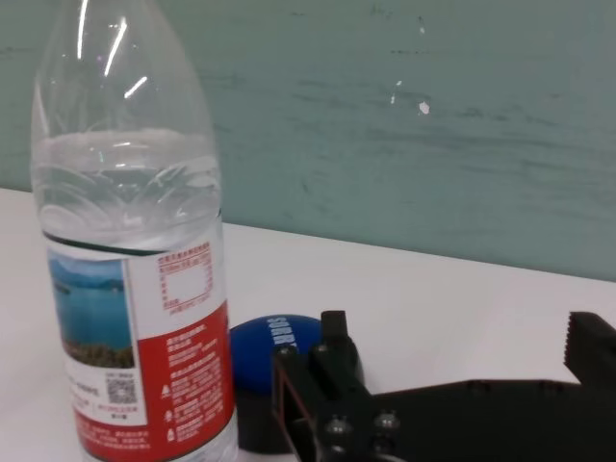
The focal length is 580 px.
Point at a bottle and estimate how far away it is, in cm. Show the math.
Position in the image: (127, 175)
Edges: (46, 237), (220, 226)
Apparent size = sqrt((220 - 46)**2 + (237 - 226)**2) = 174 px
Real size ~ 5.8 cm
Depth = focal length * real size / apparent size = 580 * 5.8 / 174 = 19.3 cm
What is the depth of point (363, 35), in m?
0.462
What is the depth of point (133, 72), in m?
0.179
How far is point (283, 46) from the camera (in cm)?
49.1
